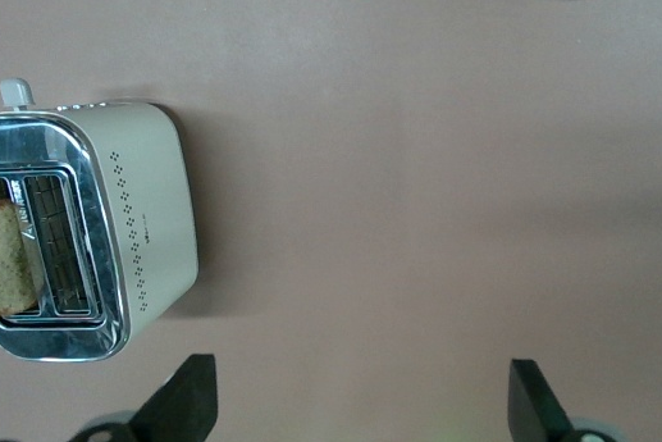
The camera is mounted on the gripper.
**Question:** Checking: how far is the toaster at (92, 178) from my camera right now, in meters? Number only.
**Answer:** 0.451

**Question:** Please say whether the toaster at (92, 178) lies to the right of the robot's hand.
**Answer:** No

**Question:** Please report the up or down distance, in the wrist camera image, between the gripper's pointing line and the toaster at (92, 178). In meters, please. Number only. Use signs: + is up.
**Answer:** +0.054

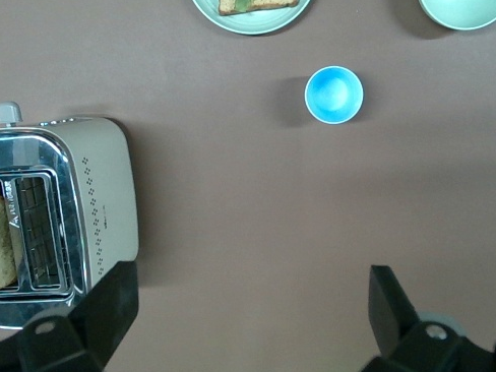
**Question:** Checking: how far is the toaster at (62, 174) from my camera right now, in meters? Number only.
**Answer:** 0.457

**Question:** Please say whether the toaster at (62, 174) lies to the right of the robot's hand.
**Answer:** No

